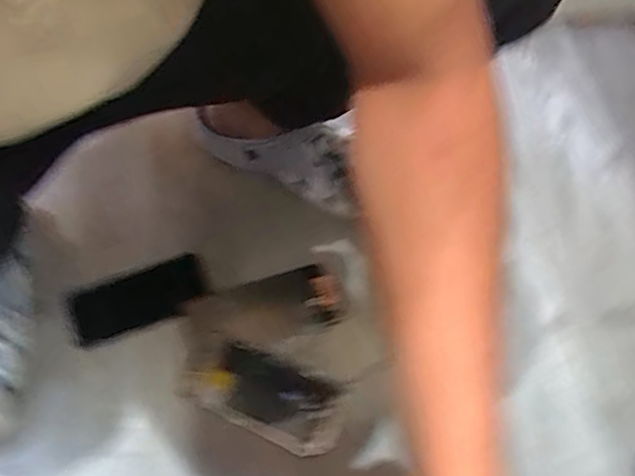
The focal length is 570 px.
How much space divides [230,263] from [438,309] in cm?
38.7

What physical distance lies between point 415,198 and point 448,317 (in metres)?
0.063

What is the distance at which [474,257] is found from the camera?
0.287 metres

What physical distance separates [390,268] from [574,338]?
15.36 inches

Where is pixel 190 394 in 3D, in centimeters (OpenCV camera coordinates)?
(-12.8, 15.7, 57.5)

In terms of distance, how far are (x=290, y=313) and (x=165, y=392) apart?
0.149m

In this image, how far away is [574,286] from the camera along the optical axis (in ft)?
2.056

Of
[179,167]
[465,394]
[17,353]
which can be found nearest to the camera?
[465,394]

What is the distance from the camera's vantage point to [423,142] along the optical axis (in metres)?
0.289

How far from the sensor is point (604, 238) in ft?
2.186

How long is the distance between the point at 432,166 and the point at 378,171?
0.031 meters

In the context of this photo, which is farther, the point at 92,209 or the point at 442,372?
the point at 92,209

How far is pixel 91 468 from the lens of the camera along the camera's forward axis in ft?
1.734

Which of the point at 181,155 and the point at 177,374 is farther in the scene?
the point at 181,155

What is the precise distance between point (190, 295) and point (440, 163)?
1.338ft

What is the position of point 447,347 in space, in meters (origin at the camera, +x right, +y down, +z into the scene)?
(0.065, 0.055, 0.287)

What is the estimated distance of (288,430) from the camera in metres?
0.560

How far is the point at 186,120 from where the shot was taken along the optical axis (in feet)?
2.364

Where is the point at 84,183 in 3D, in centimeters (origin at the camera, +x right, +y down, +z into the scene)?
(-28.0, -6.6, 68.8)

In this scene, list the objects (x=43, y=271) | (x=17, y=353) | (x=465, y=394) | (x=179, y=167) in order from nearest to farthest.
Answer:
(x=465, y=394) → (x=17, y=353) → (x=43, y=271) → (x=179, y=167)

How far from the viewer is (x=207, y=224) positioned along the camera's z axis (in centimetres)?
66.6

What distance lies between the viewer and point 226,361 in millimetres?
589

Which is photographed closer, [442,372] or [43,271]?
[442,372]
